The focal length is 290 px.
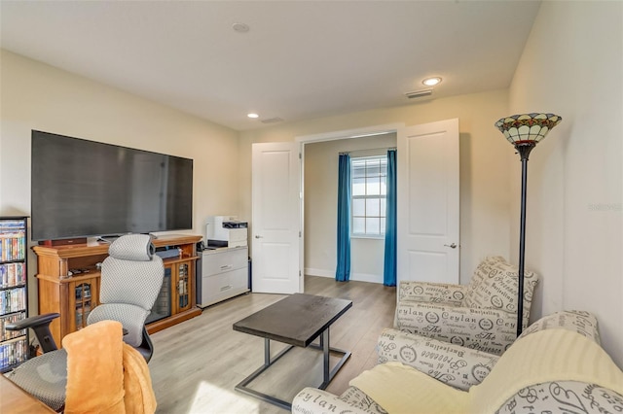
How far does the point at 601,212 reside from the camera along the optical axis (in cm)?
108

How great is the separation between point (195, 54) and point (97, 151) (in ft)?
4.41

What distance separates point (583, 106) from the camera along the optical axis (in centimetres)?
124

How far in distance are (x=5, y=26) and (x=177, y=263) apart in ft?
7.69

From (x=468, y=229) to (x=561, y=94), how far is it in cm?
200

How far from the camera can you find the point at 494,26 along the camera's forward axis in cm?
206

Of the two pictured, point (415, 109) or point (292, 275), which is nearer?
point (415, 109)

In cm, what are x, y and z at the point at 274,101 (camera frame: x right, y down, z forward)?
(-45, -127, 349)

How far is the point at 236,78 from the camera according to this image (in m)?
2.87

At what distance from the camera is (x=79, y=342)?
1.37 m

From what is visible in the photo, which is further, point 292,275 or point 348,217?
point 348,217

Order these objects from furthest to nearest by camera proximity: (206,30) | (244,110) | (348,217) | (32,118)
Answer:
(348,217), (244,110), (32,118), (206,30)

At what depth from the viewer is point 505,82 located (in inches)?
115

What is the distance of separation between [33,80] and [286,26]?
225cm

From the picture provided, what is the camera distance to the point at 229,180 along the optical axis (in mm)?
4613

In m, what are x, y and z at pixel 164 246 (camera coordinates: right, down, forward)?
(-1.63, 0.44, 3.20)

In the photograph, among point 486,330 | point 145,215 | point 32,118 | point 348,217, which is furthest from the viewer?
point 348,217

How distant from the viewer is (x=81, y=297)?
2.47m

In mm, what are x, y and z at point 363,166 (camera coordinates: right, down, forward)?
(931, -722, 5180)

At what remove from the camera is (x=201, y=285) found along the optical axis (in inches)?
139

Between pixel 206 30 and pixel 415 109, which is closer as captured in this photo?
pixel 206 30

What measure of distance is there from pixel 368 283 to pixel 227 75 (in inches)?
148

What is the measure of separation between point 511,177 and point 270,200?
3.00 metres
